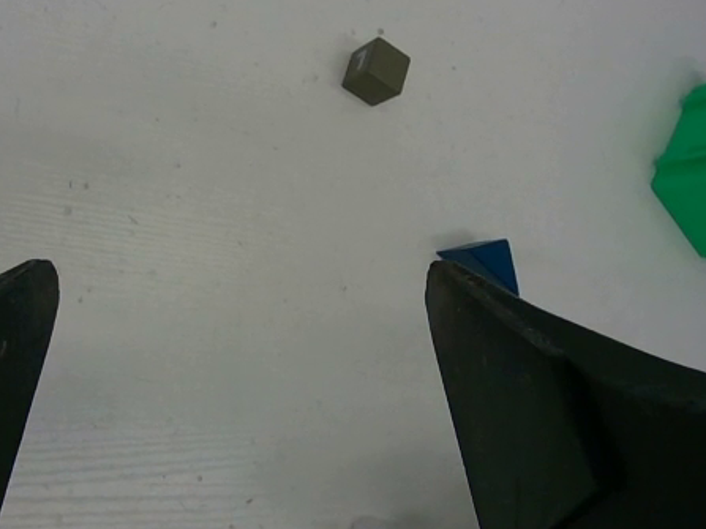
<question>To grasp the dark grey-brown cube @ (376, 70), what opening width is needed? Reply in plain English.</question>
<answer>42 millimetres</answer>
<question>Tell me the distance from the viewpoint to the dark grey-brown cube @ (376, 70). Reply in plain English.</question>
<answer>About 394 millimetres.</answer>
